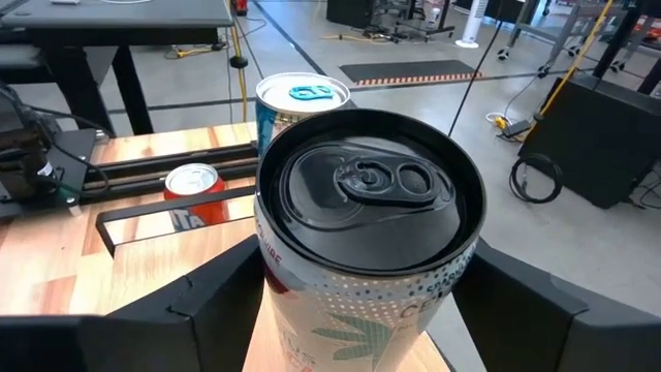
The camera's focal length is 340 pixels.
Prompt: Should the gripper go up or down in the onboard camera view so it's aimed squarely at the black-topped can at (370,203)? Tell me briefly.
Response: Up, in the image.

